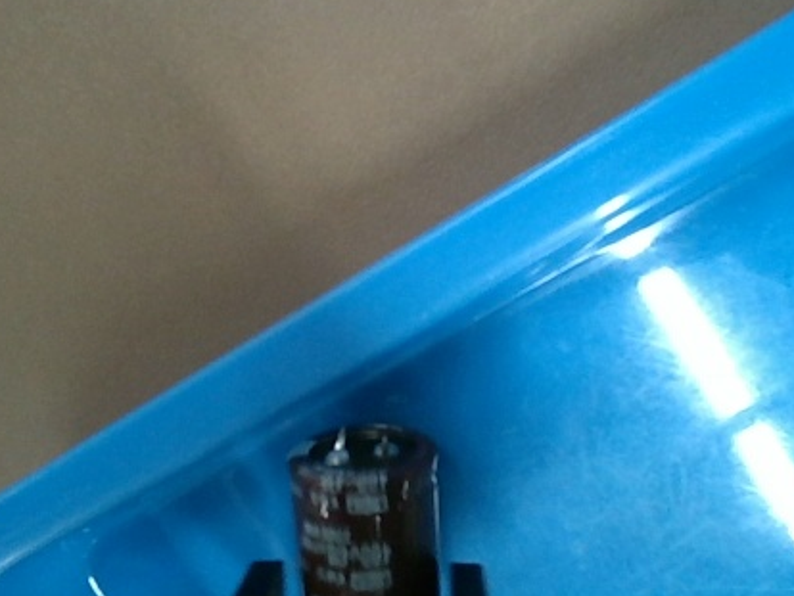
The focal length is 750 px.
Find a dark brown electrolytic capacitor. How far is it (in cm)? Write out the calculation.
Position in the image: (365, 554)
Endpoints: (301, 557), (439, 552)
Size in the image = √((439 − 301)² + (557 − 552)²) = 138 px
Actual size ≈ 2.6 cm
Distance from the camera = focal length × actual size ÷ size in the image = 750 × 2.6 ÷ 138 = 14.1 cm
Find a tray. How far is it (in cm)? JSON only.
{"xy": [789, 265], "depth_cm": 14.6}
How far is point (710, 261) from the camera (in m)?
0.147
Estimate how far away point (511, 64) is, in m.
0.143
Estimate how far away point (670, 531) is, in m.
0.165
